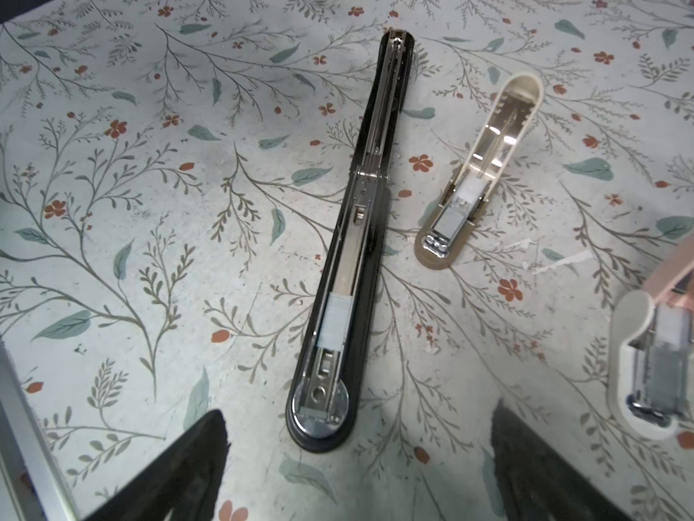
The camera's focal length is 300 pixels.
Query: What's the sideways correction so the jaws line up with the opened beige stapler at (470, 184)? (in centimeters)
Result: right by 7.0 cm
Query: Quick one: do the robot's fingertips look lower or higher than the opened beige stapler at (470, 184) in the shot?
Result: lower
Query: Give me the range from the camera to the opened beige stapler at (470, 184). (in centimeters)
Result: 18.4 cm
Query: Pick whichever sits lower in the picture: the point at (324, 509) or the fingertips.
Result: the point at (324, 509)
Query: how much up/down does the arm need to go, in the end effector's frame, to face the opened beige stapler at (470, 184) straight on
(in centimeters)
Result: up by 4.3 cm
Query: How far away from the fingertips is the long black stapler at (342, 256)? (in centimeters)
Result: 8.5 cm
